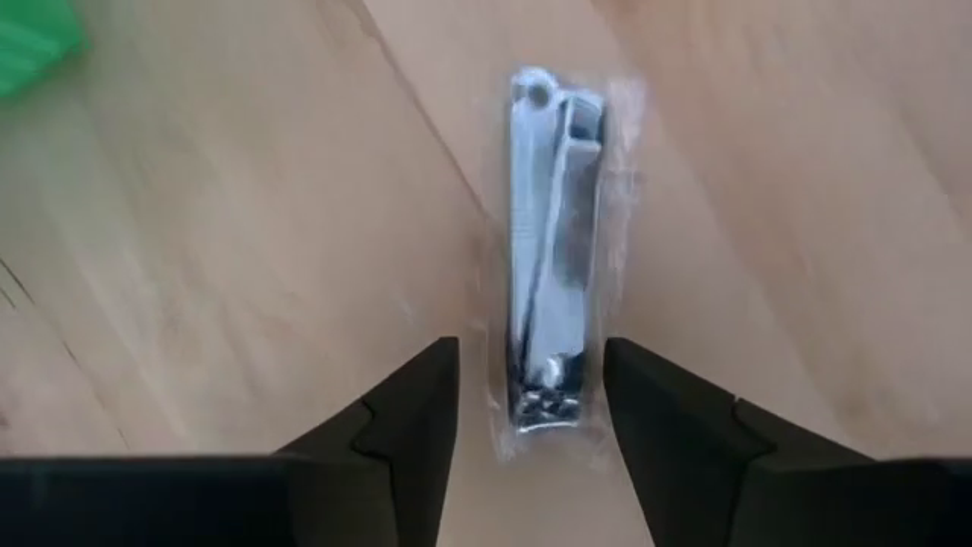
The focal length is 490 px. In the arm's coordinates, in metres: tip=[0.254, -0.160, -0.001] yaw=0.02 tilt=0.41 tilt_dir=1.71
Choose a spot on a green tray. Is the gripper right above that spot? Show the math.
Green tray: at (32, 55)
Going straight down, the gripper lands at: (535, 364)
Offset right in the image ≈ -0.110 m
Offset up in the image ≈ 0.068 m
Image right, in the arm's axes = (cos(yaw), sin(yaw)) = (cos(0.02), sin(0.02)) = (1.000, 0.020)
Image up, in the arm's axes = (-sin(yaw), cos(yaw)) = (-0.020, 1.000)
Move = offset right × image right + offset up × image up = -0.110 × (1.000, 0.020) + 0.068 × (-0.020, 1.000) = (-0.111, 0.066) m
New position = tip + move = (0.254, -0.160) + (-0.111, 0.066) = (0.143, -0.094) m
Length of the move = √((-0.111)² + 0.066²) = 0.129 m
Lined up (within 0.02 m)? 0.129 ≥ 0.02, so no
